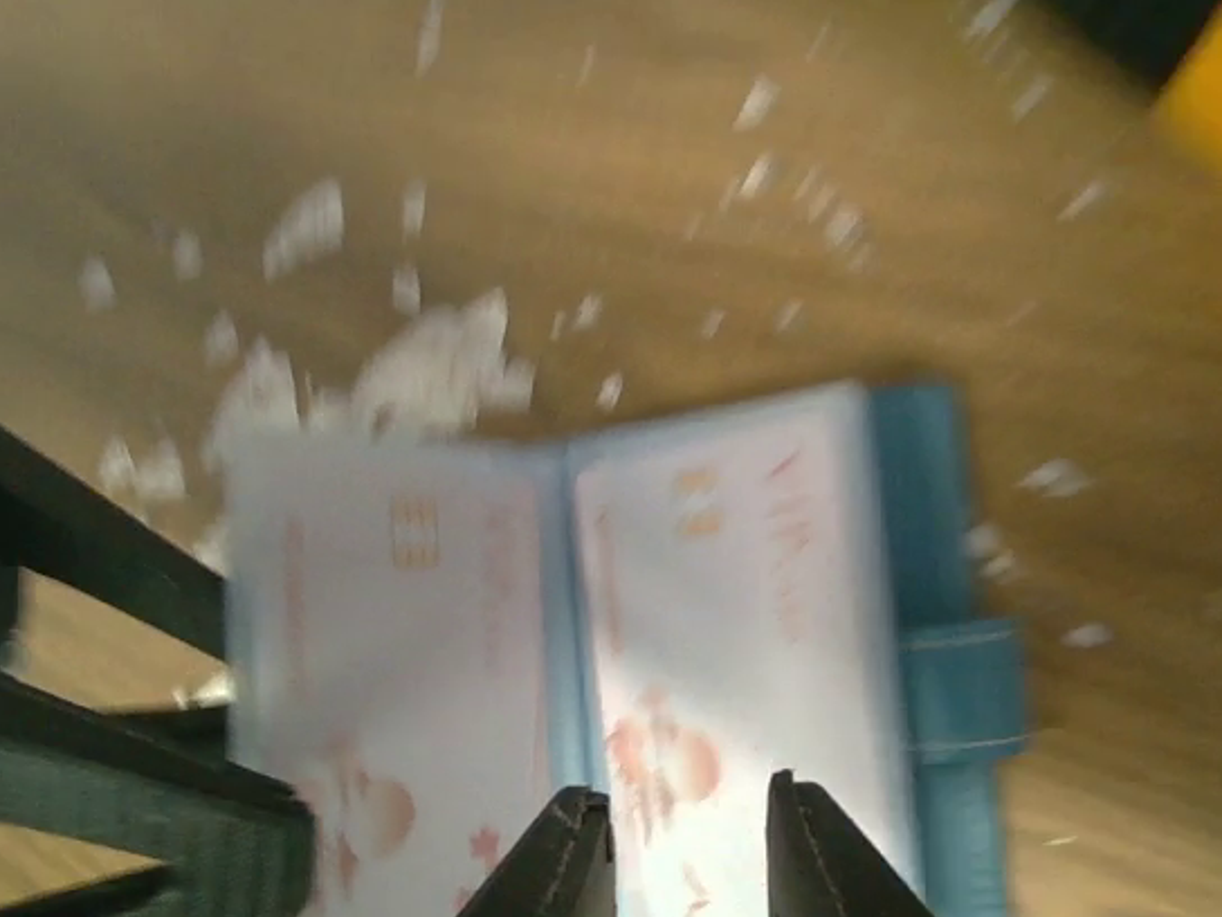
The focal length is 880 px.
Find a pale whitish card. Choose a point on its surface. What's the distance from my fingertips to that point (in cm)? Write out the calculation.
Where the fingertips would meet: at (690, 836), depth ≈ 9.6 cm
Pale whitish card: at (331, 704), depth ≈ 14.4 cm
Ahead = object depth - fingertip depth = 14.4 - 9.6 = 4.8 cm
Right of the fingertips ≈ -5.9 cm
Down from the fingertips ≈ -0.5 cm
Distance = √(ahead² + right² + down²) = √(4.8² + (-5.9)² + (-0.5)²) = 7.6 cm
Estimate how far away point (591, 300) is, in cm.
18.2
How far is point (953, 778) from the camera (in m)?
0.14
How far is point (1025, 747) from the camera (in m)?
0.15
